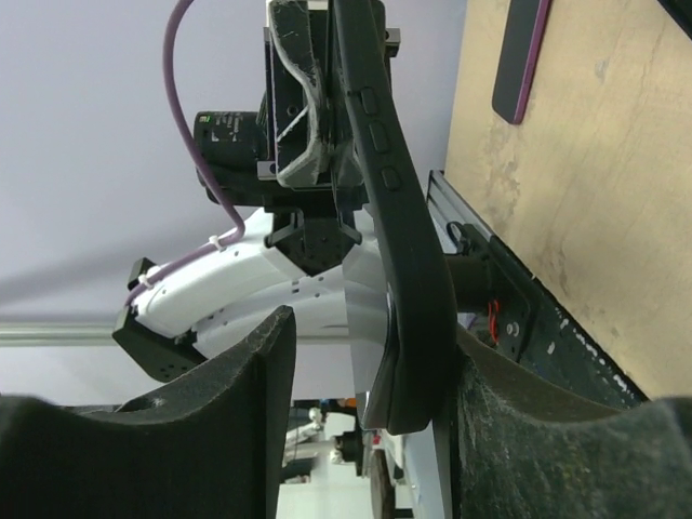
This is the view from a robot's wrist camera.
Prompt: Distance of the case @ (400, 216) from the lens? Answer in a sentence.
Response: The camera is separated from the case @ (400, 216) by 10.6cm.

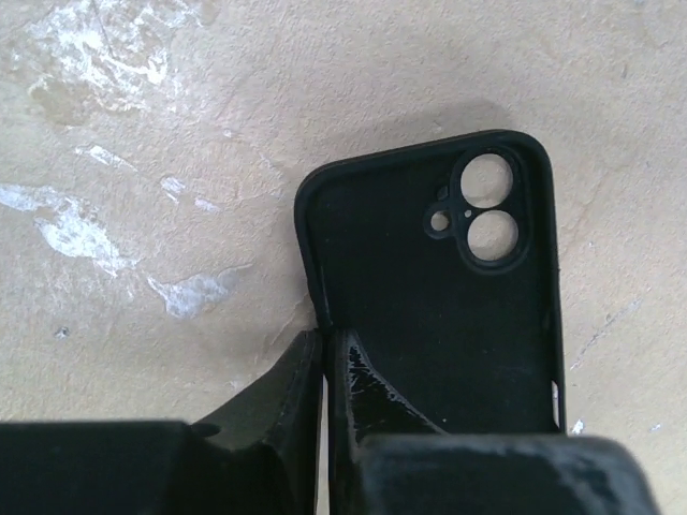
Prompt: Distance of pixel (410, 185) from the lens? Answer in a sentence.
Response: The camera is separated from pixel (410, 185) by 14.0cm.

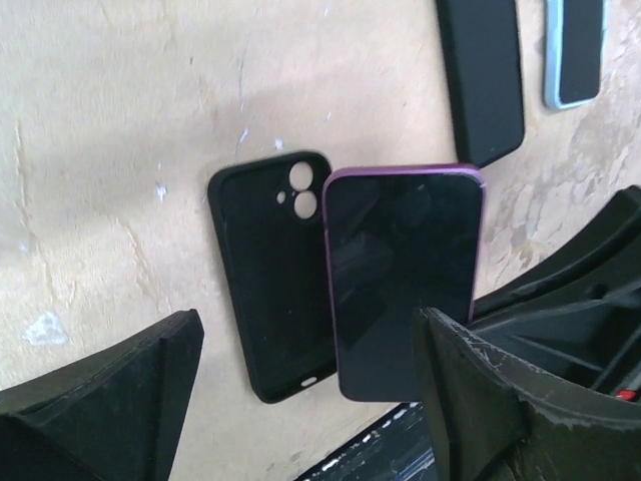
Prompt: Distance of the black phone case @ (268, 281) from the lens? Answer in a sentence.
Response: The camera is separated from the black phone case @ (268, 281) by 25.9cm.

